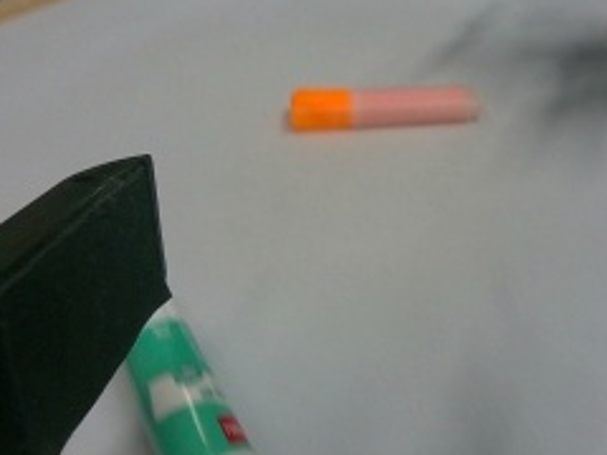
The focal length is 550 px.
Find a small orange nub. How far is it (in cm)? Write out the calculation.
Position in the image: (322, 107)
Endpoints: (292, 109), (350, 109)
Apparent size = 350 − 292 = 58 px
True size ≈ 3.4 cm
Depth = focal length × true size / apparent size = 550 × 3.4 / 58 = 32.2 cm
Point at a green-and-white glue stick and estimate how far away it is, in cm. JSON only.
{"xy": [196, 428], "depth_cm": 16.1}
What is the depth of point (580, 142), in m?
0.330
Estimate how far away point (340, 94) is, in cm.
32.9
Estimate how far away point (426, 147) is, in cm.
32.1
